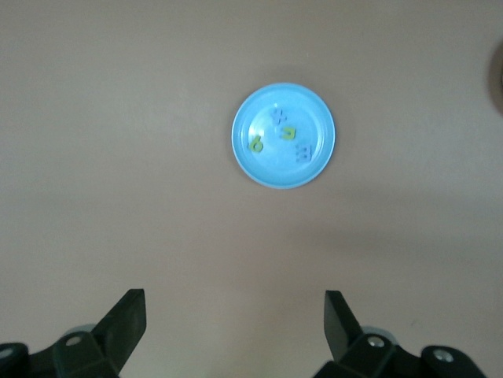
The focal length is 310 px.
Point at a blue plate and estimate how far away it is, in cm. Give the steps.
Position in the image: (271, 162)
Endpoints: (283, 83), (283, 188)
Apparent size = 188 - 83 = 105 px
Physical size ≈ 20.3 cm
Distance from the camera = focal length · physical size / apparent size = 310 · 20.3 / 105 = 59.9 cm
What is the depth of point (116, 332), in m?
0.120
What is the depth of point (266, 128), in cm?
61.0
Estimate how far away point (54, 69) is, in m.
0.623
